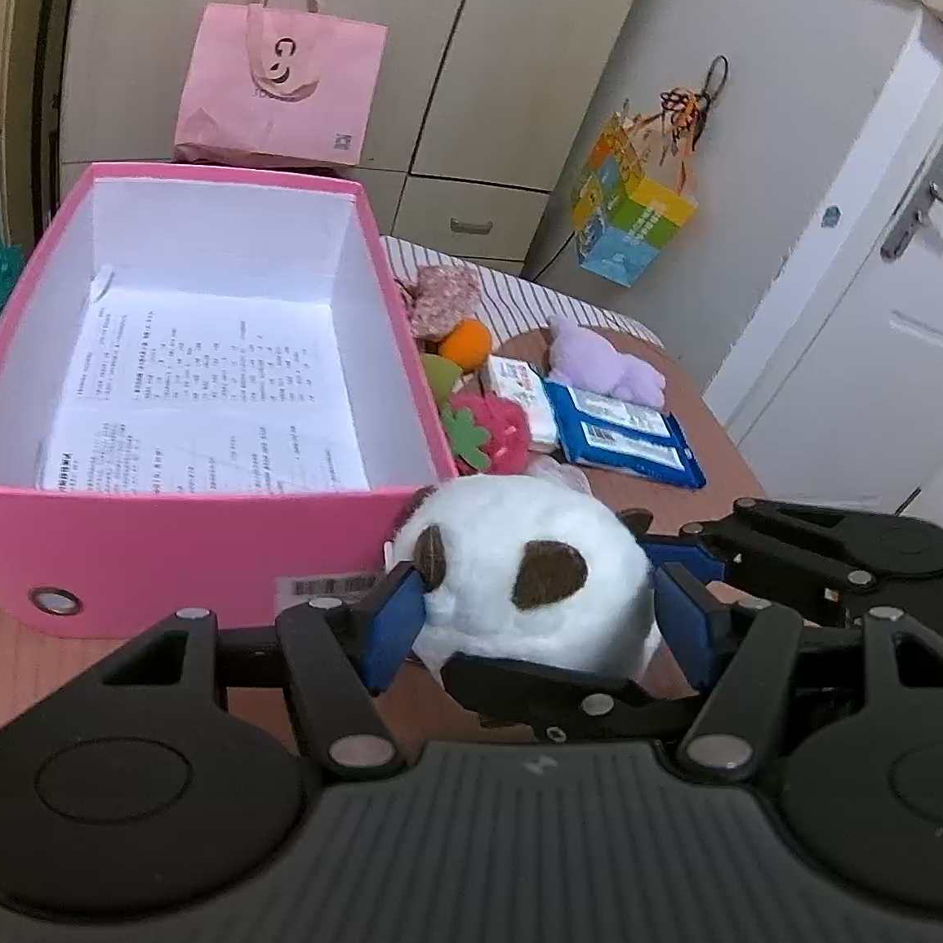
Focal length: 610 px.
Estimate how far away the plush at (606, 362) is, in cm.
53.1
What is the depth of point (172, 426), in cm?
31.9
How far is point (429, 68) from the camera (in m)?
0.969
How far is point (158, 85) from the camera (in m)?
0.756
